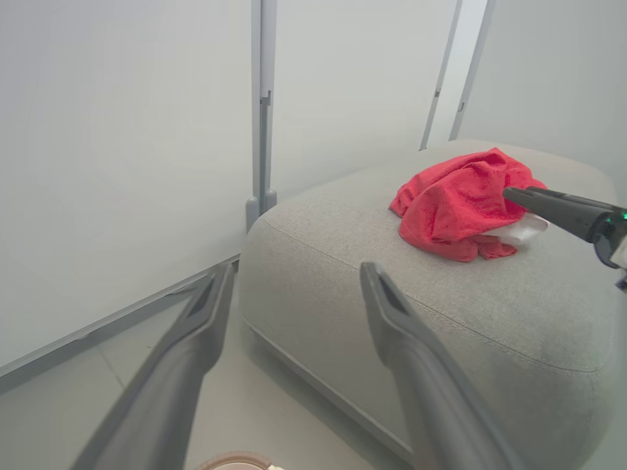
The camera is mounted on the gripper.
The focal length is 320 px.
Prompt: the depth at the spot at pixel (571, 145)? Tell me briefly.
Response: From the lens, the spot at pixel (571, 145) is about 46.4in away.

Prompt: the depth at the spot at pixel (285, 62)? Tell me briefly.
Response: From the lens, the spot at pixel (285, 62) is about 31.8in away.

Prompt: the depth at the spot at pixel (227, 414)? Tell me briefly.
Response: From the lens, the spot at pixel (227, 414) is about 23.0in away.

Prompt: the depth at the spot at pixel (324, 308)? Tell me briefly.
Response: From the lens, the spot at pixel (324, 308) is about 18.4in away.

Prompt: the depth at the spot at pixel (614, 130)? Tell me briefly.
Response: From the lens, the spot at pixel (614, 130) is about 42.6in away.

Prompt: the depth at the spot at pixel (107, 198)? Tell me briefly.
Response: From the lens, the spot at pixel (107, 198) is about 23.1in away.

